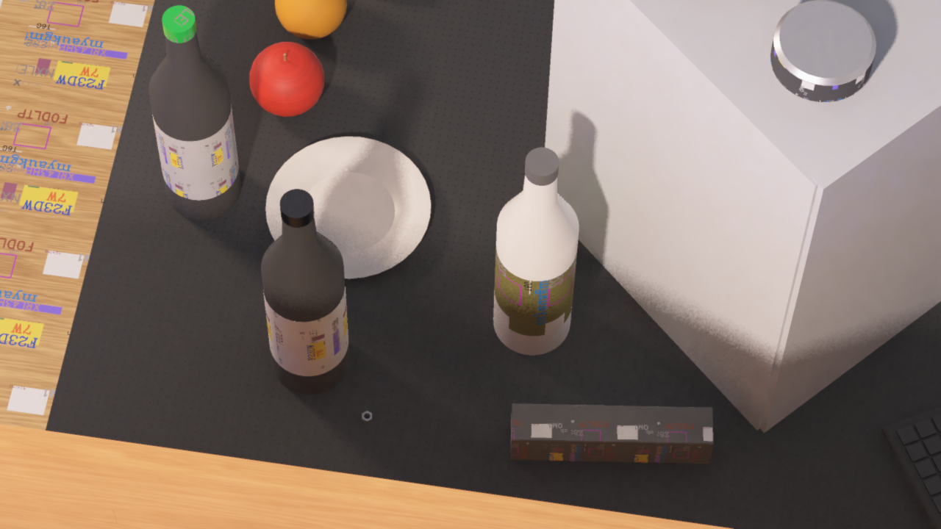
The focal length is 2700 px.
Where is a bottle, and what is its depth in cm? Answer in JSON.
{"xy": [193, 123], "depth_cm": 255.3}
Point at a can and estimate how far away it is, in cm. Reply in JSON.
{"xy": [823, 51], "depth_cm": 222.6}
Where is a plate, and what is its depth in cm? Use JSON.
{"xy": [357, 200], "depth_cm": 271.9}
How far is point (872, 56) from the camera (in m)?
2.227
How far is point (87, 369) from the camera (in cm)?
262.7
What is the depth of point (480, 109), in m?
2.778
